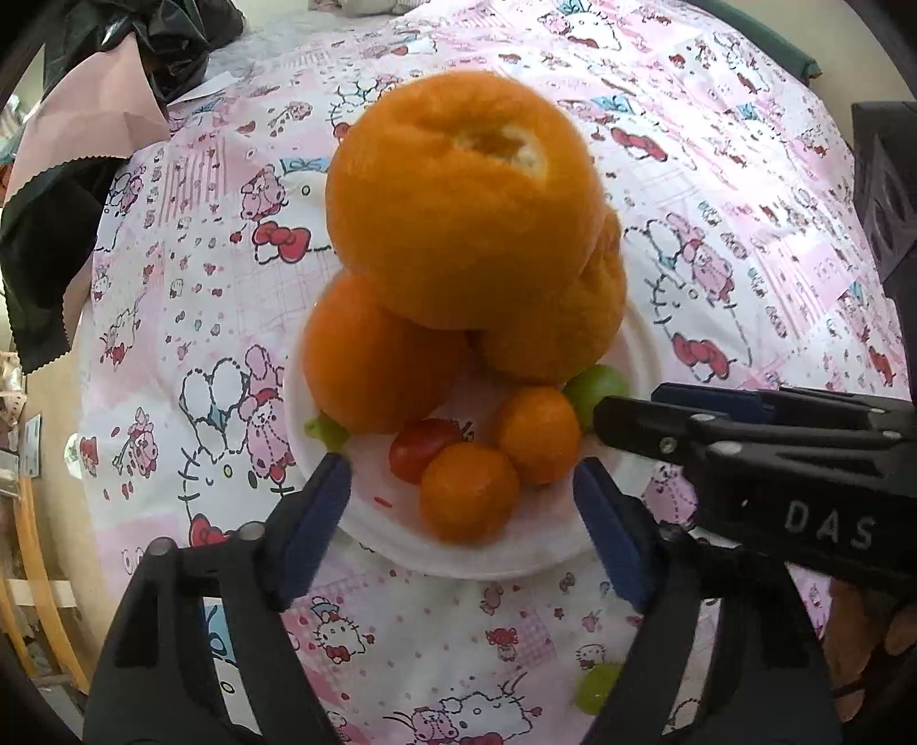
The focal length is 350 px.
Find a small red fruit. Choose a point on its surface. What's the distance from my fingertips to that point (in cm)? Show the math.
Where the fingertips would meet: pixel (460, 459), depth ≈ 13.1 cm
Small red fruit: pixel (422, 440), depth ≈ 15.6 cm
Forward = object depth - fingertip depth = 15.6 - 13.1 = 2.5 cm
Right of the fingertips ≈ -1.7 cm
Down from the fingertips ≈ -0.2 cm
Distance = √(forward² + right² + down²) = √(2.5² + (-1.7)² + (-0.2)²) = 3.0 cm
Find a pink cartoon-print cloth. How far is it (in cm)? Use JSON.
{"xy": [724, 167], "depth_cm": 25.7}
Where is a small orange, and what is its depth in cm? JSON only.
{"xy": [469, 487], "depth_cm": 12.9}
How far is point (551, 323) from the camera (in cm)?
13.4
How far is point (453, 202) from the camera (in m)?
0.067
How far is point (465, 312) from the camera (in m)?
0.089
